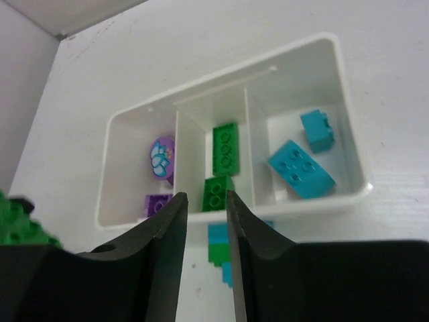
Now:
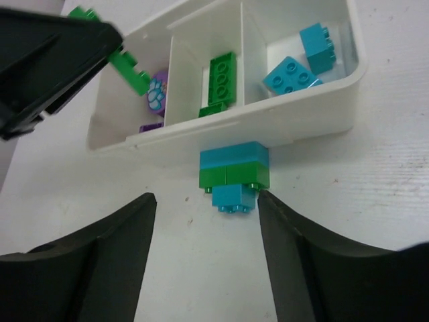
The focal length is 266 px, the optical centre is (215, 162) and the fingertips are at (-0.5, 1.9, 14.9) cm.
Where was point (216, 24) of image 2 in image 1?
[220, 101]
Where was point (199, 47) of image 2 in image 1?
[202, 117]
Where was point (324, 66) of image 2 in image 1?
[323, 147]
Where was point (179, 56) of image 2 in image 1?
[184, 127]
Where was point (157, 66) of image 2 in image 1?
[160, 132]
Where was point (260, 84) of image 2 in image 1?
[265, 162]
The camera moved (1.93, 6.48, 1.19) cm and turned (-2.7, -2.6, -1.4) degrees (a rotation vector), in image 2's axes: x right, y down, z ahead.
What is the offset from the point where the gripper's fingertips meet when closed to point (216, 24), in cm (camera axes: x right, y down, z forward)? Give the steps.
Match in image 1: (220, 101)
Lens distortion: small
With the camera's turn undone = (220, 101) rotated by (2.7, 2.6, 1.4) degrees = (234, 88)
Shift in y = 88 − 24 = 64 px
Pixels from centre = 88 − 162 = -74 px
Depth = (focal length × move down − pixels from centre × move ahead) / shift = (266 × 6.48 − (-74) × 1.19) / 64 = (1723.68 − (-88.06)) / 64 = 1811.74 / 64 = 28.3 cm
Right of the camera ≈ 0.0 cm
Down from the camera ≈ -14.9 cm
Offset = (right, down, depth) − fingertips = (0.0, -14.9, 28.3) − (-0.5, 1.9, 14.9) = (0.5, -16.8, 13.4) cm
Between the fingers? no
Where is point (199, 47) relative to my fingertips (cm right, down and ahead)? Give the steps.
Match in image 1: (202, 117)
Lens distortion: small
With the camera's turn undone = (202, 117) rotated by (2.7, 2.6, 1.4) degrees = (215, 104)
Shift in y = 104 − 47 = 57 px
Pixels from centre = 104 − 162 = -58 px
Depth = (focal length × move down − pixels from centre × move ahead) / shift = (266 × 6.48 − (-58) × 1.19) / 57 = (1723.68 − (-69.02)) / 57 = 1792.7 / 57 = 31.5 cm
Right of the camera = (x − centre x) × depth / focal length = (199 − 215) × 31.5 / 266 = -1.9 cm
Down from the camera = (y − centre y) × depth / focal length = (47 − 162) × 31.5 / 266 = -13.6 cm
Offset = (right, down, depth) − fingertips = (-1.9, -13.6, 31.5) − (-0.5, 1.9, 14.9) = (-1.4, -15.5, 16.6) cm
Between the fingers? no
